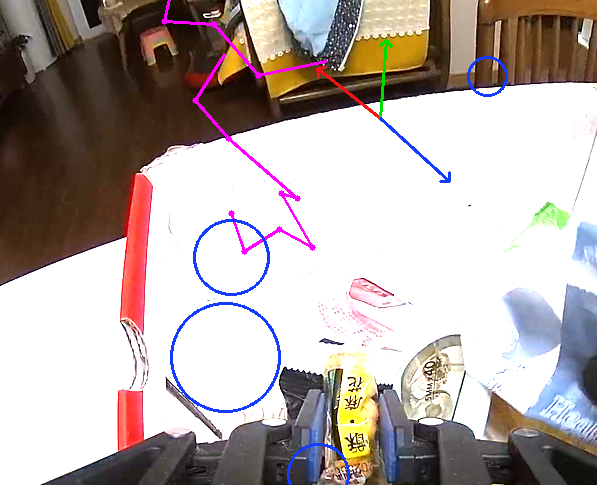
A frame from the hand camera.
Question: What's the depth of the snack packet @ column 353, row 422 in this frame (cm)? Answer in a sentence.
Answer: Looking through the camera, the snack packet @ column 353, row 422 is about 13.1cm away.

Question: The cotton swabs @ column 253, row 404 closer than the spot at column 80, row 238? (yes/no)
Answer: Yes

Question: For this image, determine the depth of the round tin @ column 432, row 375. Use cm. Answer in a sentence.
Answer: In camera coordinates, the round tin @ column 432, row 375 has a depth of 17.7cm.

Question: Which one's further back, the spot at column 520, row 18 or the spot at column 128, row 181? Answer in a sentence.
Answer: From the camera's viewpoint, the farther of the spot at column 520, row 18 and the spot at column 128, row 181 is the spot at column 128, row 181.

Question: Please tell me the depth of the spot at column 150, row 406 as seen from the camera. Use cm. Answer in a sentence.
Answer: Looking through the camera, the spot at column 150, row 406 is about 13.6cm away.

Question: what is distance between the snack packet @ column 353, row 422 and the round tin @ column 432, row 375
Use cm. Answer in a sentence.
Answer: The straight-line distance between the snack packet @ column 353, row 422 and the round tin @ column 432, row 375 is 6.1cm.

